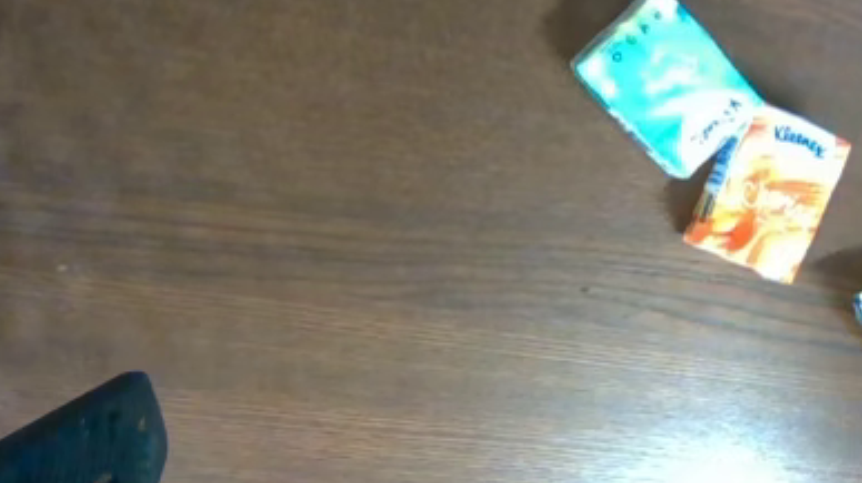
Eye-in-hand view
(1) how far ahead of the gripper tips is the orange packet along its axis
Measure in inches. Leave out the unit.
Solution: 9.2
(2) What lateral offset separates the orange packet from the gripper's fingertips in inches?
Solution: right 4.7
